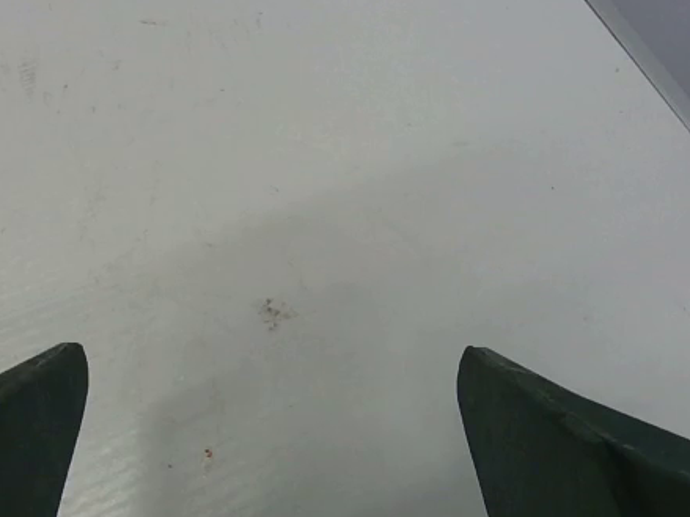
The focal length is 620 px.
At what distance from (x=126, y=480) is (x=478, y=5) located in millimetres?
235

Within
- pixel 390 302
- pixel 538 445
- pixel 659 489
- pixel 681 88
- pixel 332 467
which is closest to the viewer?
pixel 659 489

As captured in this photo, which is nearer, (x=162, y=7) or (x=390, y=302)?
(x=390, y=302)

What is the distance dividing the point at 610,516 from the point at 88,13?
0.857 ft

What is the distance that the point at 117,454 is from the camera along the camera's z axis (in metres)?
0.19

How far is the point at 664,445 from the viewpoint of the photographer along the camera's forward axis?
8.9 cm

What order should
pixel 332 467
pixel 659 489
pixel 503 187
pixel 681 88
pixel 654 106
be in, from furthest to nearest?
pixel 681 88 → pixel 654 106 → pixel 503 187 → pixel 332 467 → pixel 659 489

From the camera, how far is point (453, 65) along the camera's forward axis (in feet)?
0.85

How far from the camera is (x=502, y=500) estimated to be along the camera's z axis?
0.406 ft

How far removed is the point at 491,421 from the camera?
130mm

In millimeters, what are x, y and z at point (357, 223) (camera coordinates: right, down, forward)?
(4, -12, 226)

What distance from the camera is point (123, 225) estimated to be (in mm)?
217

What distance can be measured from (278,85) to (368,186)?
2.22 inches

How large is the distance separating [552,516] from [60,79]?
23.1 cm

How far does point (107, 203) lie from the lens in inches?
8.64

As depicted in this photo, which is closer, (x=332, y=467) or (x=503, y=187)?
(x=332, y=467)

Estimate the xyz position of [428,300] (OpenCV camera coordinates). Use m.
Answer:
(0.028, 0.015, 0.217)

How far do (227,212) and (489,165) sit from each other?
0.10 metres

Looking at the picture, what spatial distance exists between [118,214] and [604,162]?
0.605 ft

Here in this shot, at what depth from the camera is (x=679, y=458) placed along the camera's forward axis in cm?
8.3

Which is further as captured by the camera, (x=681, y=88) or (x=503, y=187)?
(x=681, y=88)

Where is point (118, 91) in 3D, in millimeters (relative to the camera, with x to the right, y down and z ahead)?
(-90, -66, 240)

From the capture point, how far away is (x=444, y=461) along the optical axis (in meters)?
0.20
